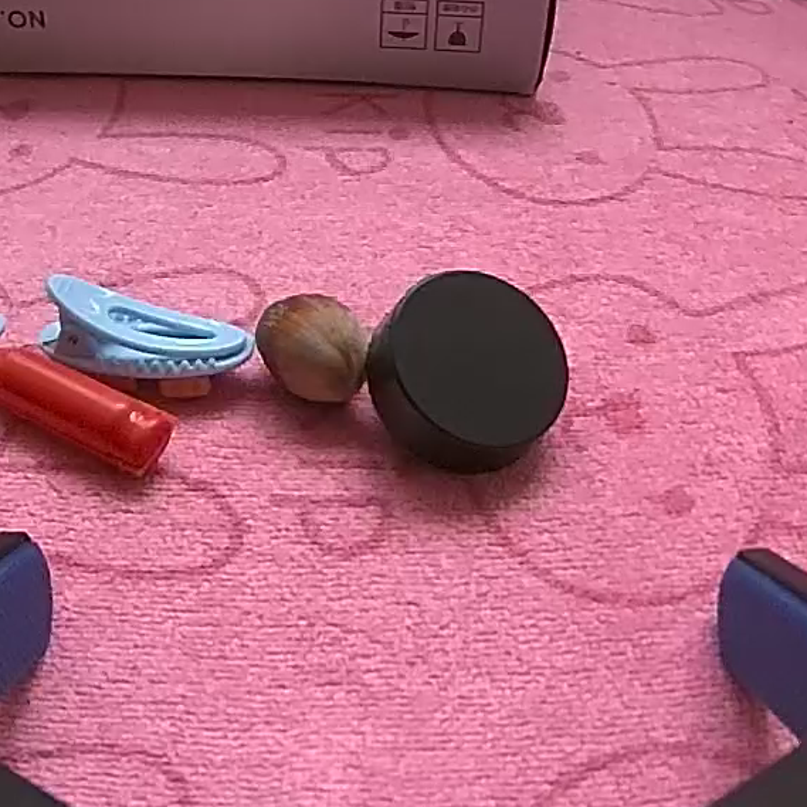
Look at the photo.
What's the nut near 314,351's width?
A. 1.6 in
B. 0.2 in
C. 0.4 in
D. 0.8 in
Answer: D. 0.8 in
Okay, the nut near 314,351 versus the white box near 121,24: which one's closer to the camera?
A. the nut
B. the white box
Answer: A. the nut
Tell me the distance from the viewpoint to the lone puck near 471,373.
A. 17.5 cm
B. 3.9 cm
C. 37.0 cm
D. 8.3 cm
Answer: A. 17.5 cm
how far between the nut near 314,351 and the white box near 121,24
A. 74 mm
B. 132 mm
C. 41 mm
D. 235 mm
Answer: B. 132 mm
